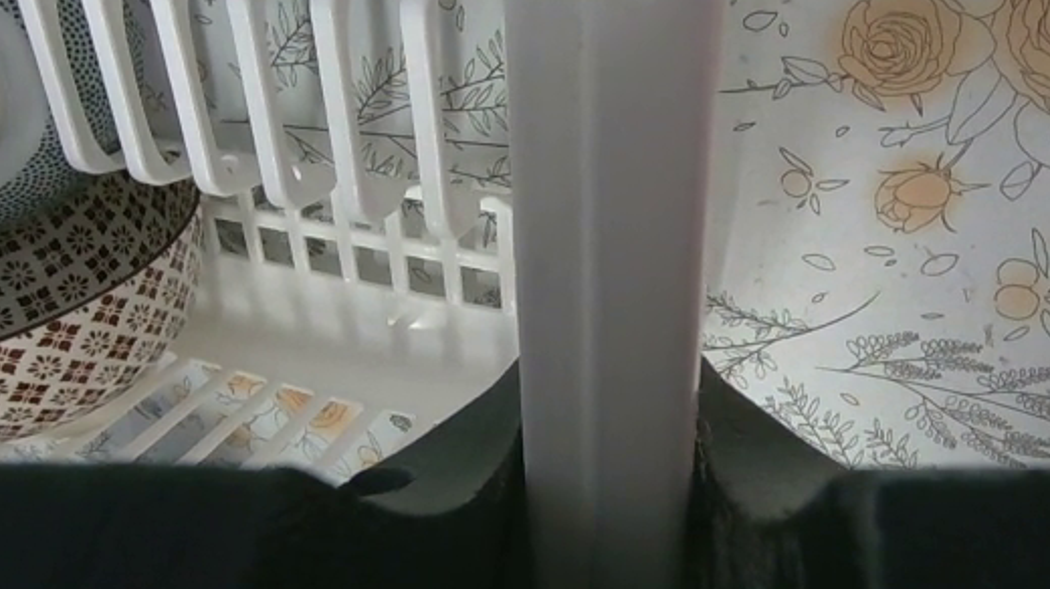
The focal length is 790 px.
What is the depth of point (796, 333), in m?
0.229
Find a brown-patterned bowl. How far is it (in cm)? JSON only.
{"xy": [77, 297], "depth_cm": 20.2}
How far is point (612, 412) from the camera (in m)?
0.076
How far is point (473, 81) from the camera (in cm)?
23.0
